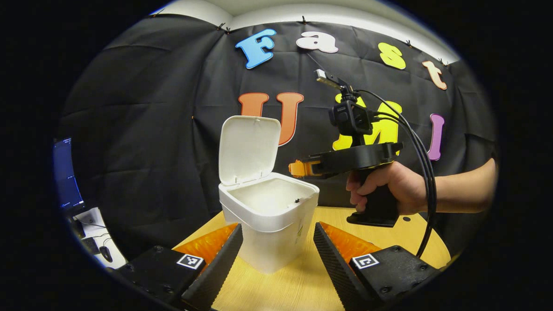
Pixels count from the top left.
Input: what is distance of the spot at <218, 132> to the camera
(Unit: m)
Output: Its depth is about 0.703 metres.
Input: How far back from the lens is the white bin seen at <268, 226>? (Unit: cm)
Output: It's roughly 22.8 centimetres from the lens.
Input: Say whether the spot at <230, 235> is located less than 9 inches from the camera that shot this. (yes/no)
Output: Yes
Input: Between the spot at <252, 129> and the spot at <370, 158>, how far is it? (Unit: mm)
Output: Around 285 millimetres.
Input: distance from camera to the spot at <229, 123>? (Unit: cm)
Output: Its depth is about 30.0 centimetres.
